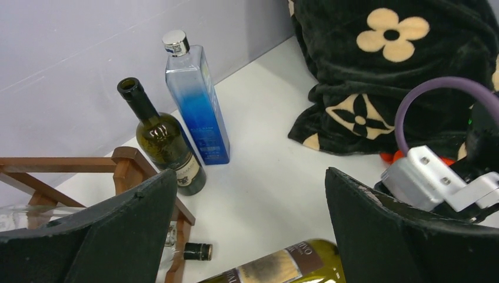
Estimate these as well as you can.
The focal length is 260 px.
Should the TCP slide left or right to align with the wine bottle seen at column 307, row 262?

Horizontally, the wine bottle seen at column 307, row 262 is offset from the gripper to the right.

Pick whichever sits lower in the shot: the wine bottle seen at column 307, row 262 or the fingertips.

In the shot, the wine bottle seen at column 307, row 262 appears lower than the fingertips.

